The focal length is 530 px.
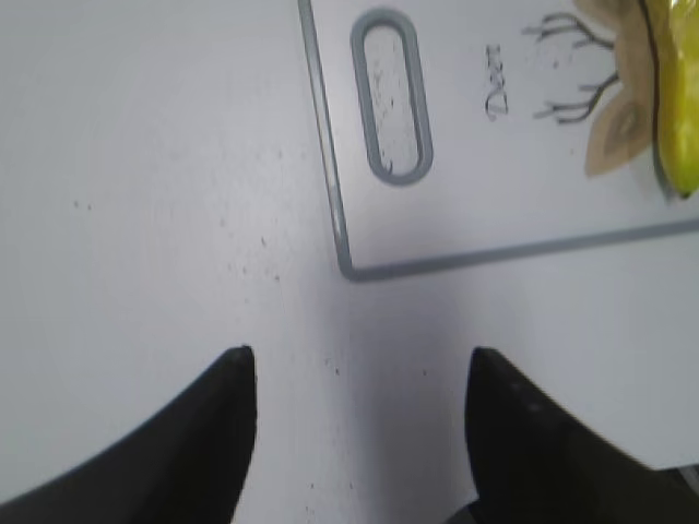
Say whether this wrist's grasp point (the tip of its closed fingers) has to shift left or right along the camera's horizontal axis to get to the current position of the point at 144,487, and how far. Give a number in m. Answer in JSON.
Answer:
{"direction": "left", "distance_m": 0.028}

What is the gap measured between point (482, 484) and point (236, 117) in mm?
276

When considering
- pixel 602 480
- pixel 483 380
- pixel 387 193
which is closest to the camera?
pixel 602 480

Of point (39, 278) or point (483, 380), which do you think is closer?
point (483, 380)

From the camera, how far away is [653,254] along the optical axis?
1.089ft

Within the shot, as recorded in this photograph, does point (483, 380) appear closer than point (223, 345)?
Yes

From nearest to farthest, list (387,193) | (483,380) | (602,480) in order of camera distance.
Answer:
(602,480)
(483,380)
(387,193)

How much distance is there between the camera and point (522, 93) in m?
0.323

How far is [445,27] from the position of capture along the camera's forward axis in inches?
12.70

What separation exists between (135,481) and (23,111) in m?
0.338

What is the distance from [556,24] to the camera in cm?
32.0

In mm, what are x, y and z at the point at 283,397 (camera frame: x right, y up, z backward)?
(-44, -97, -344)

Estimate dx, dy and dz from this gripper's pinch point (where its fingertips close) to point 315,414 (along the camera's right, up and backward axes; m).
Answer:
(-0.026, -0.075, -0.224)

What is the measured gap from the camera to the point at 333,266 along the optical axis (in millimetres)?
337

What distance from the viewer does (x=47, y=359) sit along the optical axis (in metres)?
0.345

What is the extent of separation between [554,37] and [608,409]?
0.758 feet

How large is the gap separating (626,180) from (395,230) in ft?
0.463

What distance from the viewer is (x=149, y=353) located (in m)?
0.344

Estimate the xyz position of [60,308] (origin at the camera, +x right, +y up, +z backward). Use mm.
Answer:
(-185, -39, -343)

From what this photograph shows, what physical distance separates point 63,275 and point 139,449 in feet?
0.999

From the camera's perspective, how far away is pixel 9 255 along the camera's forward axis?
1.118ft

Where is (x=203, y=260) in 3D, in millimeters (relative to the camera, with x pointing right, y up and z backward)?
(-94, -9, -339)

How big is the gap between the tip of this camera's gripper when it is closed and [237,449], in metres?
0.030

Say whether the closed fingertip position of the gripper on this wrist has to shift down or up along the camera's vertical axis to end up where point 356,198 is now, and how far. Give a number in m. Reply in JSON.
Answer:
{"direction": "up", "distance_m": 0.063}

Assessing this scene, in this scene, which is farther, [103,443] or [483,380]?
[103,443]

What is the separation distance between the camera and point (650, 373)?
337 millimetres
